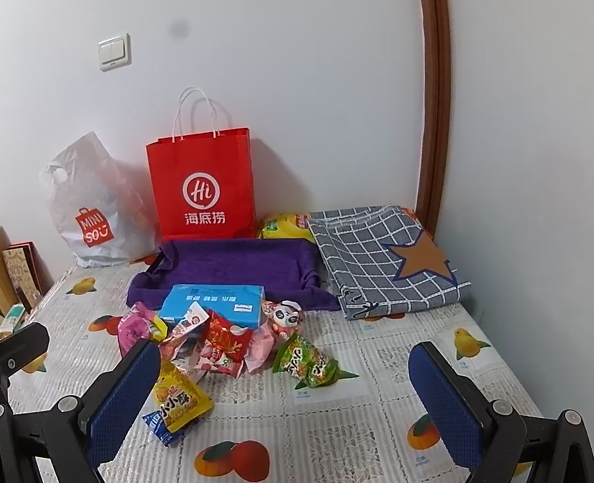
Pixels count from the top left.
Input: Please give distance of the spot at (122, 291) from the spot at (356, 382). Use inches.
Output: 19.1in
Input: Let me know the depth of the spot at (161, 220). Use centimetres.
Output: 64.0cm
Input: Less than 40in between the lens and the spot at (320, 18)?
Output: Yes
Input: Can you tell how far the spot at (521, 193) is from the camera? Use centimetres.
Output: 43.7cm
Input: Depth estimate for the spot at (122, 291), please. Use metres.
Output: 0.534m
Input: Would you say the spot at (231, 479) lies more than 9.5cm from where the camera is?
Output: Yes
